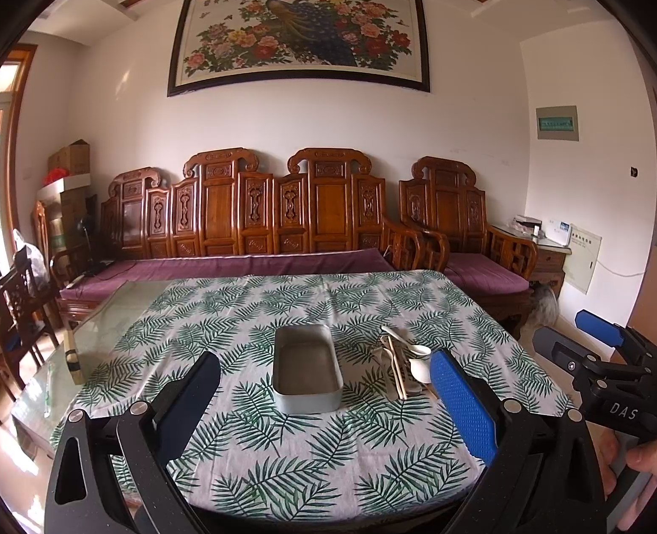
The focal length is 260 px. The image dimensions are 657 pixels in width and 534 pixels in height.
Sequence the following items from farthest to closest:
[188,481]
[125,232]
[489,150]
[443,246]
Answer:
[489,150] → [125,232] → [443,246] → [188,481]

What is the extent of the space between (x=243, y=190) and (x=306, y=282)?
3.020 ft

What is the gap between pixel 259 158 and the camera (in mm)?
1528

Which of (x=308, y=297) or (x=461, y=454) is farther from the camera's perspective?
(x=308, y=297)

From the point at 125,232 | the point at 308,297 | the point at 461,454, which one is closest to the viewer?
the point at 461,454

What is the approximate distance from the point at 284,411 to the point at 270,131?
5.185 ft

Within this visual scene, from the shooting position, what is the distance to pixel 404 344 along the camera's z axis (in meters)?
0.60

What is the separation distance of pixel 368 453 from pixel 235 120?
5.856 feet

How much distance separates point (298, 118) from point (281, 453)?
168.6 centimetres

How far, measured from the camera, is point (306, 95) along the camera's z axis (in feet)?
4.64

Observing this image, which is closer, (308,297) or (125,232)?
(308,297)

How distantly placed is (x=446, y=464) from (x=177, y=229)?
1.79 m

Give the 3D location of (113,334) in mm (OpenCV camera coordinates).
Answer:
(-632, 189, 550)

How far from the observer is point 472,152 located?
1.61 meters

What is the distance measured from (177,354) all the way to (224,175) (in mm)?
1287

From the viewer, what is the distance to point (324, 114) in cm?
147.1

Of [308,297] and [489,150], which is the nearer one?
[308,297]

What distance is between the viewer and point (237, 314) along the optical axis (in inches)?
27.83

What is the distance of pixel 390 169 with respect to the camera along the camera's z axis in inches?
63.83

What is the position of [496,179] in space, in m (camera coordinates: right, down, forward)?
(1.338, -0.717, 1.683)

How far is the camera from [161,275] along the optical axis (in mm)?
1234

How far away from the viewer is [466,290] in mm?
1147

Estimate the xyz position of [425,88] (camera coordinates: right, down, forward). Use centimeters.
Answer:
(67.4, -125.2, 141.4)
